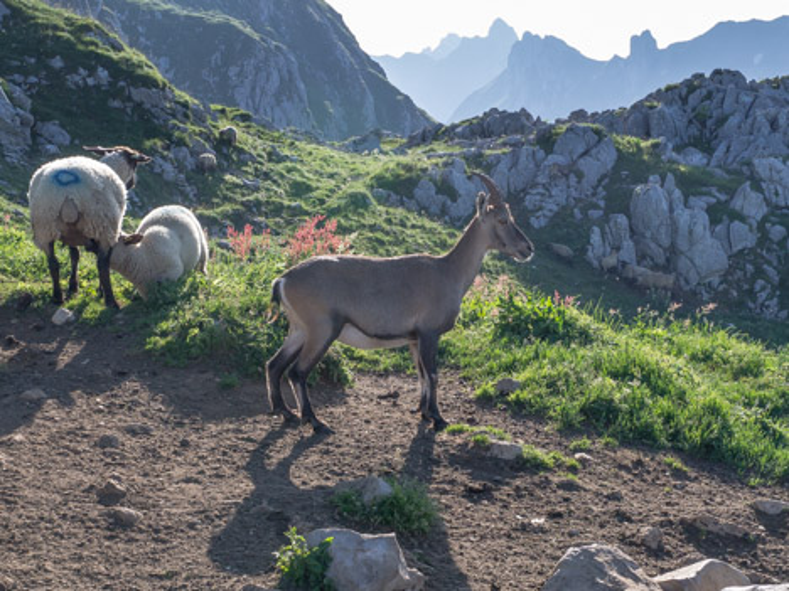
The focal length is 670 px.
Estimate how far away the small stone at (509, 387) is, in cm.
889.5
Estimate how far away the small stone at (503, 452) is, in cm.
698.0
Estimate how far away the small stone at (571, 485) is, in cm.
657.4
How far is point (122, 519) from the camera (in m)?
4.920
